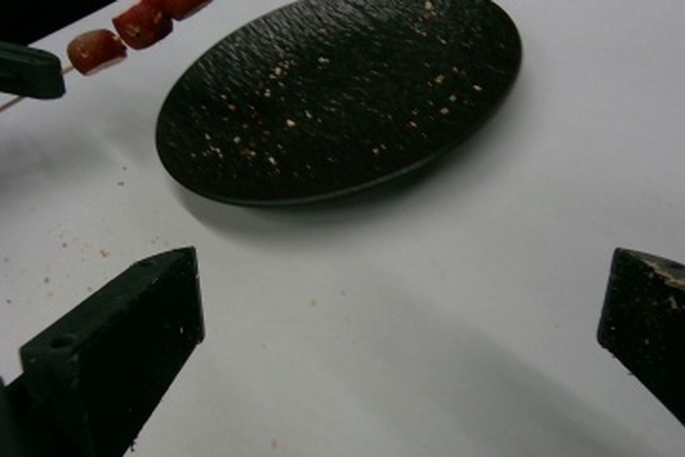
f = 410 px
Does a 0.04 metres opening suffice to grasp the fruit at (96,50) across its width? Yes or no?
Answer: yes
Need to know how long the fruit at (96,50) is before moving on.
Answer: 0.029 metres
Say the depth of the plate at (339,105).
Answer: 0.233 metres
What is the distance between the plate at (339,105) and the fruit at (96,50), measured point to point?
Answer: 0.138 metres
